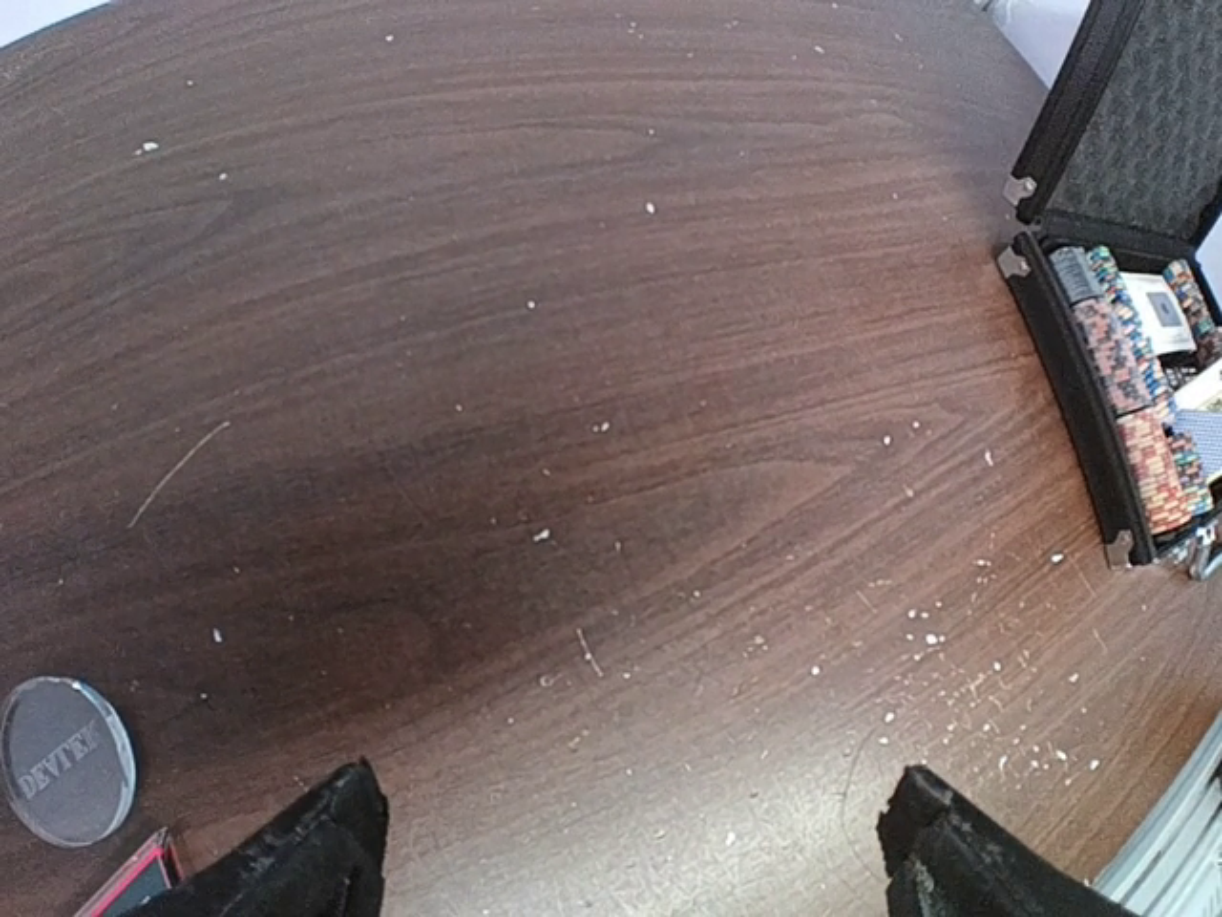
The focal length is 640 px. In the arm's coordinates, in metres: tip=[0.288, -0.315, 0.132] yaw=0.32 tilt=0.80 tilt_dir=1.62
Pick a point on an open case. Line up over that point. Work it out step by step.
Open case: at (1064, 392)
Going straight down, the gripper lands at: (540, 749)
Offset right in the picture ≈ 0.285 m
Offset up in the picture ≈ 0.170 m
Picture right, in the arm's axes = (cos(yaw), sin(yaw)) = (cos(0.32), sin(0.32)) = (0.949, 0.315)
Picture up, in the arm's axes = (-sin(yaw), cos(yaw)) = (-0.315, 0.949)
Move = offset right × picture right + offset up × picture up = 0.285 × (0.949, 0.315) + 0.170 × (-0.315, 0.949) = (0.217, 0.251) m
New position = tip + move = (0.288, -0.315) + (0.217, 0.251) = (0.505, -0.064) m
Length of the move = √(0.217² + 0.251²) = 0.332 m
Lined up before moving (within 0.02 m)? 0.332 ≥ 0.02, so no
